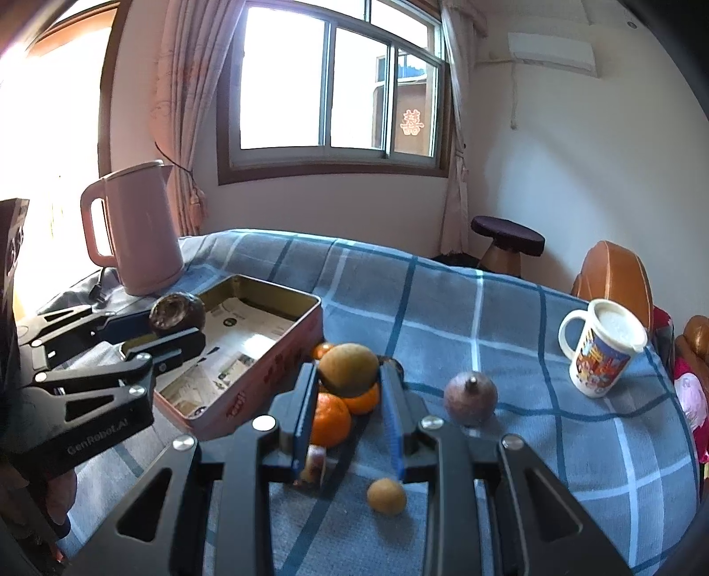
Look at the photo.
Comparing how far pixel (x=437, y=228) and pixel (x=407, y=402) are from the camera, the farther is pixel (x=437, y=228).
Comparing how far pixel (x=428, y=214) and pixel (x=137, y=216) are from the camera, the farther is pixel (x=428, y=214).
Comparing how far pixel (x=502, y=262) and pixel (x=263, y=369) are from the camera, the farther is pixel (x=502, y=262).
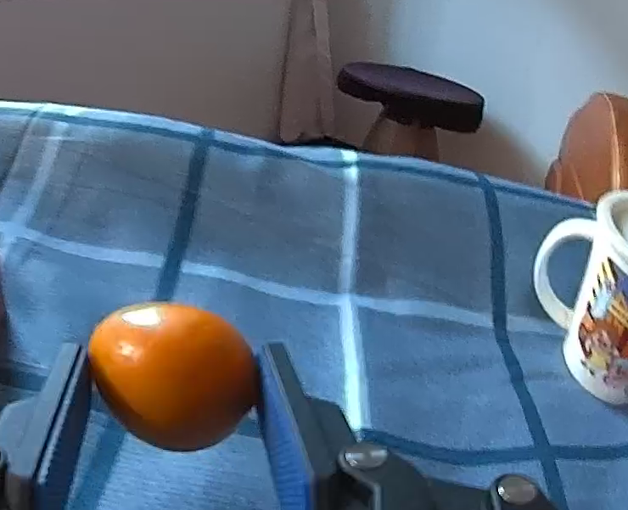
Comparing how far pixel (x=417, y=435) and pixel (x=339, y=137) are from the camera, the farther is pixel (x=339, y=137).
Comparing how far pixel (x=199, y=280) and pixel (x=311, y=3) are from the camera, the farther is pixel (x=311, y=3).
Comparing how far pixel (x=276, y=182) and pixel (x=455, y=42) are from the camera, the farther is pixel (x=455, y=42).
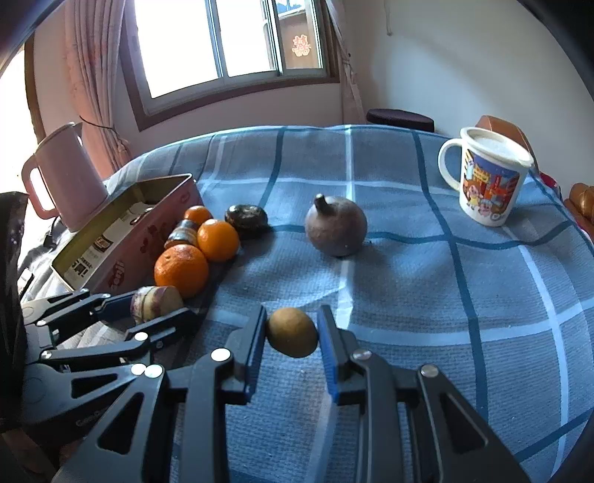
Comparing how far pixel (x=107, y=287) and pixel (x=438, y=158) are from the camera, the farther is pixel (x=438, y=158).
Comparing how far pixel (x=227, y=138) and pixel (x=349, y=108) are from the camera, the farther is pixel (x=349, y=108).
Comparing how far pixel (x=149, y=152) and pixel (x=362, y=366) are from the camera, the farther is pixel (x=149, y=152).
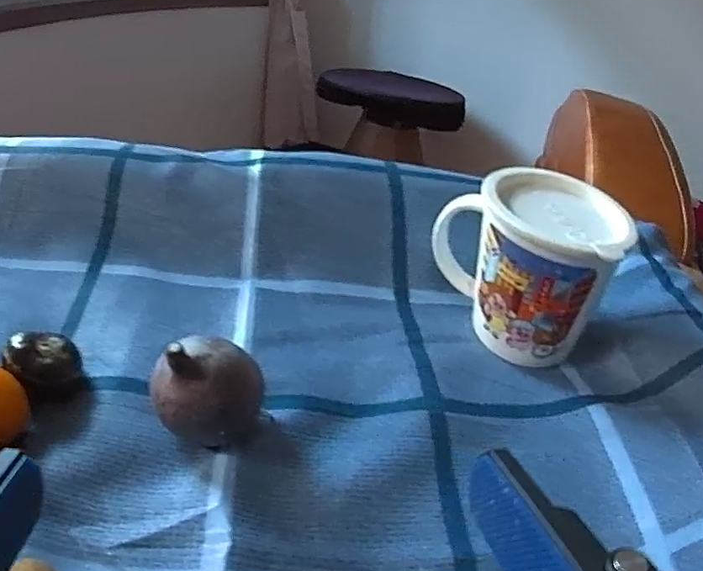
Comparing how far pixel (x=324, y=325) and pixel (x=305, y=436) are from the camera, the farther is pixel (x=324, y=325).
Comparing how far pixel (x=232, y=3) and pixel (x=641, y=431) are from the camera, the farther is pixel (x=232, y=3).
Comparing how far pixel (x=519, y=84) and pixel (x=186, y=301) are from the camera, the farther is pixel (x=519, y=84).
